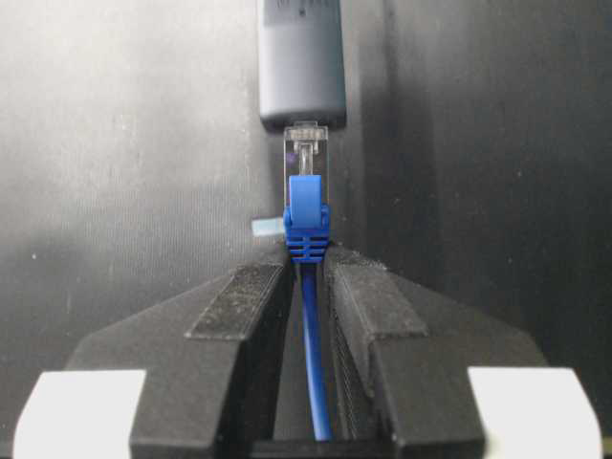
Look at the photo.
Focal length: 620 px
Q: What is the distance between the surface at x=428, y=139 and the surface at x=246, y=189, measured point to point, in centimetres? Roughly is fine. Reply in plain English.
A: From the surface at x=428, y=139 to the surface at x=246, y=189 it is 7 centimetres.
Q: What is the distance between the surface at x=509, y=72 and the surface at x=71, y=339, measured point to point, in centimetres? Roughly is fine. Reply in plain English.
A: From the surface at x=509, y=72 to the surface at x=71, y=339 it is 20 centimetres.
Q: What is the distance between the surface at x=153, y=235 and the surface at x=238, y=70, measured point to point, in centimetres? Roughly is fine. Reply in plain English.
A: From the surface at x=153, y=235 to the surface at x=238, y=70 it is 8 centimetres.
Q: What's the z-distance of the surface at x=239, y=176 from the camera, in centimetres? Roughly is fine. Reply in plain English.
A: The z-distance from the camera to the surface at x=239, y=176 is 24 centimetres.
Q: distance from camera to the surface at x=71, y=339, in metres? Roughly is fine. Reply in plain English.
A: The surface at x=71, y=339 appears at a camera distance of 0.23 metres.
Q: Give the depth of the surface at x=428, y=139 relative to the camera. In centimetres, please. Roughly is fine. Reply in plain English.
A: The camera is separated from the surface at x=428, y=139 by 24 centimetres.
